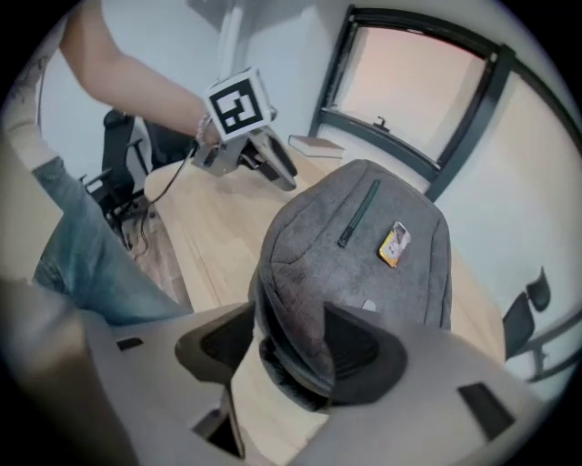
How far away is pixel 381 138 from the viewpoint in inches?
24.01

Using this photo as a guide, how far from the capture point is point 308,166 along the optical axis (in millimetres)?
429

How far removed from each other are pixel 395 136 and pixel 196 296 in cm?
105.0

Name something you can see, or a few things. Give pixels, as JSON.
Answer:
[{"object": "bag", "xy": [364, 247]}]

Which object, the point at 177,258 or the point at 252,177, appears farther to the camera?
the point at 252,177

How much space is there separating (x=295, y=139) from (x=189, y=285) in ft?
2.01

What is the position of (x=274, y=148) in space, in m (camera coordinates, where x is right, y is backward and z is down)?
(-0.030, -0.224, -0.158)

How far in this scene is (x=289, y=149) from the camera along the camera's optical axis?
0.51 metres

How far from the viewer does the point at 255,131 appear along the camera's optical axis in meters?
0.16

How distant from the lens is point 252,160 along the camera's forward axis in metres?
0.19

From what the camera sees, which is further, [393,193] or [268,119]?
[393,193]

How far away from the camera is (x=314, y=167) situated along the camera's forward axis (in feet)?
1.41

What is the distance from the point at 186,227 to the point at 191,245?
41mm

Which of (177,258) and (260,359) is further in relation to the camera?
(177,258)

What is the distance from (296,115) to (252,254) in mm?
988

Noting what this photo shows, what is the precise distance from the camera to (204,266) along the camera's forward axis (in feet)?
0.54

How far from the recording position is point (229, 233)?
207 mm

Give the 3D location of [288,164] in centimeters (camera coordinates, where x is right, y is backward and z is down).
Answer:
(-0.4, -23.9, -13.4)
